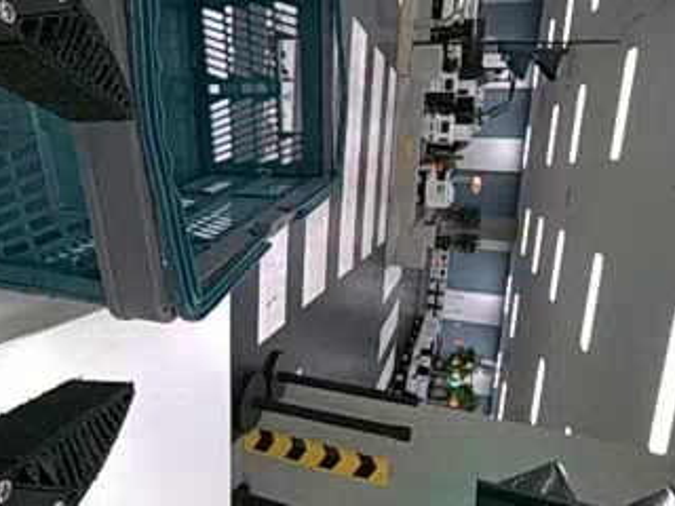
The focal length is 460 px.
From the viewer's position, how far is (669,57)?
4.479 metres

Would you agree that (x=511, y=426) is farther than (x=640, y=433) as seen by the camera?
No

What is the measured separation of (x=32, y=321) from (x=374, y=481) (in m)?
2.327

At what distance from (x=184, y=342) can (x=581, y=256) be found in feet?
23.737

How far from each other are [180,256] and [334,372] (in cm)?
436.3

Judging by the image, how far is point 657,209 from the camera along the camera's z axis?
14.317 ft

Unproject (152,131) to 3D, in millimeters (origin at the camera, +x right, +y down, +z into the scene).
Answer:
(-81, -53, 193)

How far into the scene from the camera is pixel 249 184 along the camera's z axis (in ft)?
1.520

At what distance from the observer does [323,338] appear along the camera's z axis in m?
3.955

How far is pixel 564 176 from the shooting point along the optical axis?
8.329 m

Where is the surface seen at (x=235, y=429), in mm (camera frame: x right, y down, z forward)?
(-549, 942, 2407)

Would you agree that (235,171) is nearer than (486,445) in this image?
Yes

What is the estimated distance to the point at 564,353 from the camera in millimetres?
7004

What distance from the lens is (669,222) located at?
407.6 centimetres

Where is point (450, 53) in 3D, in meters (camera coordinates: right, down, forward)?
(2.000, -3.573, 8.304)

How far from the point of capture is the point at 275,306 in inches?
109.82

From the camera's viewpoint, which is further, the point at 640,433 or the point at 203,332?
the point at 640,433

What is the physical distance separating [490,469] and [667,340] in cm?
239.1

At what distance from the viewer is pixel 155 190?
0.656 feet

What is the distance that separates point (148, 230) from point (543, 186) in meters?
11.138

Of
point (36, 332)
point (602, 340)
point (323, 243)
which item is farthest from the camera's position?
point (602, 340)

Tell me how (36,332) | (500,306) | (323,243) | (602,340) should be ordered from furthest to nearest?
(500,306) > (602,340) > (323,243) > (36,332)

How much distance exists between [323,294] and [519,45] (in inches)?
165.08
